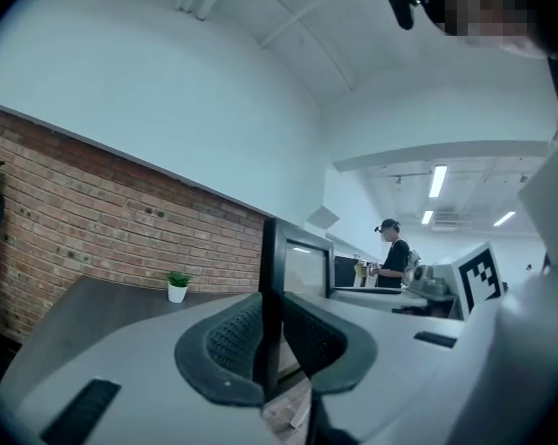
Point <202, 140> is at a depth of 76.8 cm.
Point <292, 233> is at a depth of 12.7 cm.
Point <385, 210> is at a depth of 418.4 cm.
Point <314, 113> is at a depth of 160.5 cm.
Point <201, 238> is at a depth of 92.0 cm.
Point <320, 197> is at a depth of 131.8 cm.
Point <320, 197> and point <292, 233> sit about 126.5 cm from each other.
